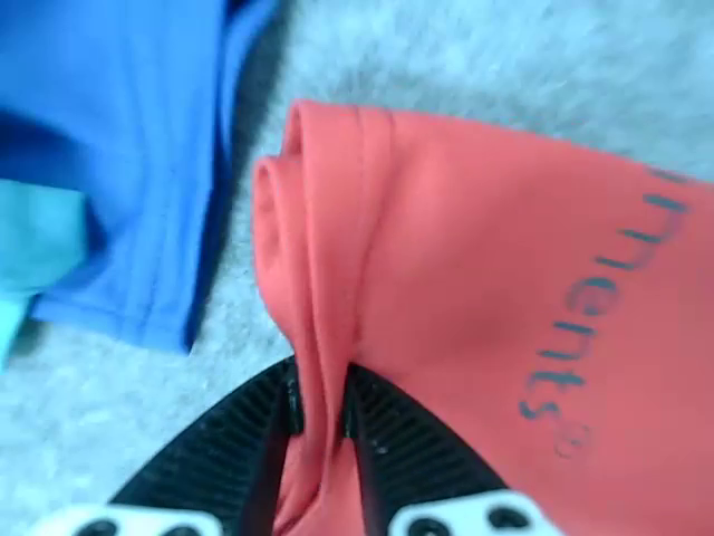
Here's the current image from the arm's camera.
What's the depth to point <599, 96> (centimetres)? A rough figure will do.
11
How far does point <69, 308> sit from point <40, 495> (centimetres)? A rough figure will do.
8
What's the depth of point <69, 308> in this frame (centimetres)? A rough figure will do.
13
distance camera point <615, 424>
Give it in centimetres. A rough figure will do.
13
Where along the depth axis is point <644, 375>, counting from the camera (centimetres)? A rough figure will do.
12
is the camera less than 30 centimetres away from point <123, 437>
yes
